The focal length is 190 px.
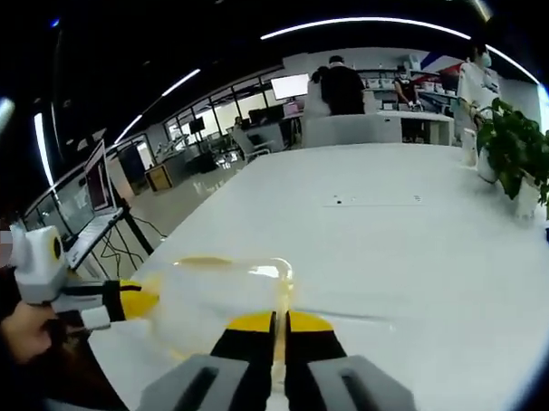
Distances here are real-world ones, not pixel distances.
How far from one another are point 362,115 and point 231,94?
465.0 cm

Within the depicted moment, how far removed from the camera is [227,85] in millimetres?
4297

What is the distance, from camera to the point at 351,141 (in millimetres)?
908

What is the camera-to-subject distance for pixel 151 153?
4.930m

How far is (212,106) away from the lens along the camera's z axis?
4.586 m

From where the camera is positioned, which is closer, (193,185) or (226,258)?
(226,258)

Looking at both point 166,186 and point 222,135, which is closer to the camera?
point 166,186

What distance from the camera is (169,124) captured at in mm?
4935

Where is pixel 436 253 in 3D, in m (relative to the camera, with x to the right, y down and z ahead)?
(0.274, 0.077, 0.227)

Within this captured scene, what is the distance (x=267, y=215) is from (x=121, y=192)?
5.668 metres

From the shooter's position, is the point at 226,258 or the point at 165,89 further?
the point at 165,89

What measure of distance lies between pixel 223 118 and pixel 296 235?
5188mm

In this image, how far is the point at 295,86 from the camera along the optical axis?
7.578 ft

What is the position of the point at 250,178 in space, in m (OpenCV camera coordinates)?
(-0.100, -0.111, 0.782)

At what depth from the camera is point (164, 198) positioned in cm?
332.2

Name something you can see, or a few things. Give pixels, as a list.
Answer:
- potted plant (521, 154)

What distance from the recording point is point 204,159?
162.36 inches

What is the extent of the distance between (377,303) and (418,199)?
12.15 inches
